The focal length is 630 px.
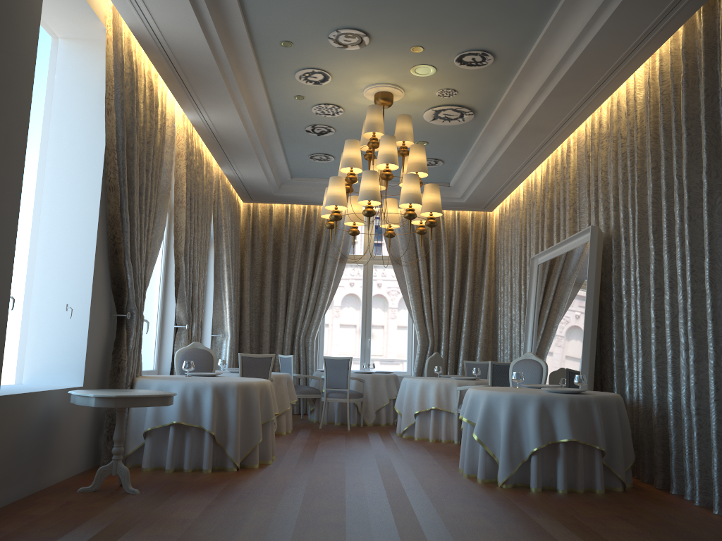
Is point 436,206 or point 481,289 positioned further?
point 481,289

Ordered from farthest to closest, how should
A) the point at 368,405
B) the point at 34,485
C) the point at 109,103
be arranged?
the point at 368,405 → the point at 109,103 → the point at 34,485

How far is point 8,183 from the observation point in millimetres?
4247

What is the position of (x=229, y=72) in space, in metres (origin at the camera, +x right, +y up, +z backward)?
(-1.42, 2.15, -6.77)

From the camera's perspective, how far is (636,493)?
547cm

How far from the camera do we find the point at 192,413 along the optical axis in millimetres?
5846

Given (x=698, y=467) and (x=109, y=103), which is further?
(x=109, y=103)

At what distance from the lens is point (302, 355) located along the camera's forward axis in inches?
466

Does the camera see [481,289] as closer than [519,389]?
No

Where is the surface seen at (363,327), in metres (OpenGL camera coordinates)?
(0.05, -1.15, -12.49)

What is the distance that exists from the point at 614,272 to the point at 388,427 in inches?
183

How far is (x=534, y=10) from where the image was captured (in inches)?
226

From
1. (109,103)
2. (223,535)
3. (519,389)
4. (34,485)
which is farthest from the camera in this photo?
(519,389)

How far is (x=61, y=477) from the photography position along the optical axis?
205 inches

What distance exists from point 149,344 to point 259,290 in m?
4.02

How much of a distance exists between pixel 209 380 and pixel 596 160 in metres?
5.16

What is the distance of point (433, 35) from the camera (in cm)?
626

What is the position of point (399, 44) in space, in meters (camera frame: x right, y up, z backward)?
(0.40, 2.34, -6.45)

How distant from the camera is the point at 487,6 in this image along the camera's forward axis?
18.8ft

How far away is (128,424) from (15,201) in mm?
2522

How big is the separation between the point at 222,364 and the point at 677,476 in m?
6.25

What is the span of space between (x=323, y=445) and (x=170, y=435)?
247 cm

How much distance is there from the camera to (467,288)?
12.2m
